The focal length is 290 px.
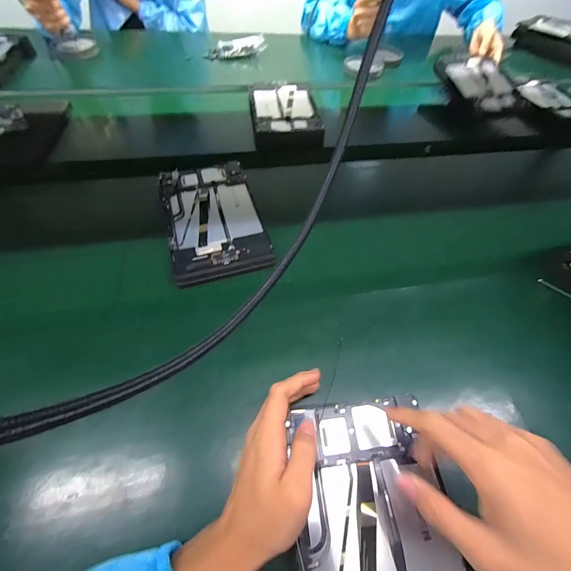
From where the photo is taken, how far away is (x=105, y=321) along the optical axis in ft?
2.027

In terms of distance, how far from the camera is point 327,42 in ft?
3.152

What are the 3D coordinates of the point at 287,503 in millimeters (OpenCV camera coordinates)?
(2, 173, 230)

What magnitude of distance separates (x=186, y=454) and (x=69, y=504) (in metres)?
0.112

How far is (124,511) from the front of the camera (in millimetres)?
292

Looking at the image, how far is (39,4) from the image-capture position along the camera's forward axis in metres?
0.733

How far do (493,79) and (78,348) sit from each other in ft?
3.684

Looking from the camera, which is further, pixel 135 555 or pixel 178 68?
pixel 178 68

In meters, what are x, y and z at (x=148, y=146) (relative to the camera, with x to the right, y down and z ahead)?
(-0.529, -0.538, 1.180)

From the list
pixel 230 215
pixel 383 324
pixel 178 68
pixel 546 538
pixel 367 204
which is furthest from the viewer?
pixel 367 204

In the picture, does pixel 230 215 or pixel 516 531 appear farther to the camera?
pixel 230 215

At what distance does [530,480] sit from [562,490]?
0.020m

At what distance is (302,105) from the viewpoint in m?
0.706

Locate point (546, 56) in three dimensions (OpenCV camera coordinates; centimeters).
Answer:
(89.7, -78.4, 98.4)

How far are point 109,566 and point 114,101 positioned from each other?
1.193 metres

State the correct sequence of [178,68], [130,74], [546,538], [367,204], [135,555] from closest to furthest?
1. [546,538]
2. [135,555]
3. [130,74]
4. [178,68]
5. [367,204]

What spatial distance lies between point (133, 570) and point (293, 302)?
313mm

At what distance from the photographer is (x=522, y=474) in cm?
18.7

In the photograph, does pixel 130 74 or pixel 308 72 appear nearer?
pixel 130 74

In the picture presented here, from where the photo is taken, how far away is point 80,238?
121.6 centimetres

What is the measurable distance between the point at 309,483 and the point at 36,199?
1.286m

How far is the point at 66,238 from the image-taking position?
45.76 inches

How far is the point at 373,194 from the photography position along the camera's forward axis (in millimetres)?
1564
